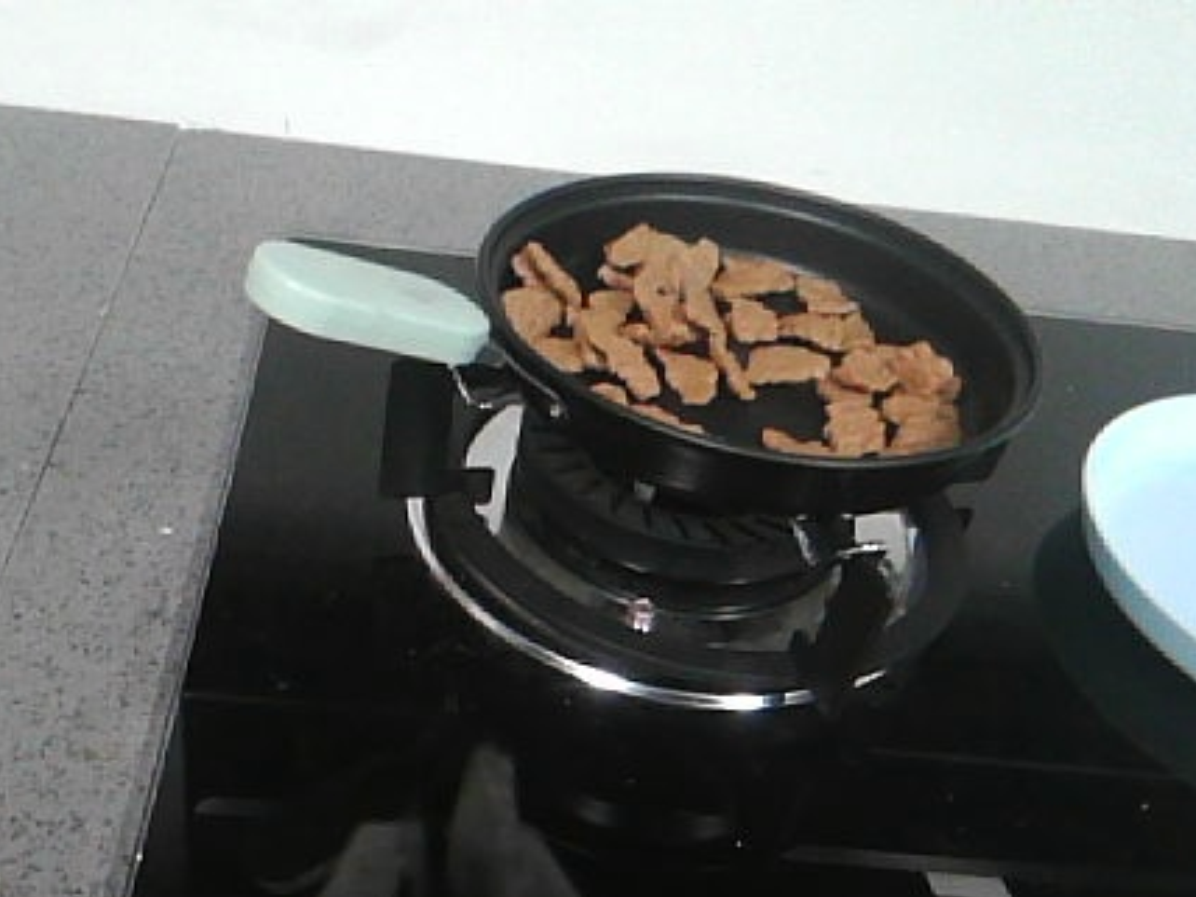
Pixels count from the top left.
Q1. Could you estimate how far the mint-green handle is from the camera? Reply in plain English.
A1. 0.314 m, roughly.

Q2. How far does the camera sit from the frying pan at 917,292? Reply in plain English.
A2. Somewhere near 0.440 m.

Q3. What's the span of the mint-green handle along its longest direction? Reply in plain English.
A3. That's around 0.063 m.

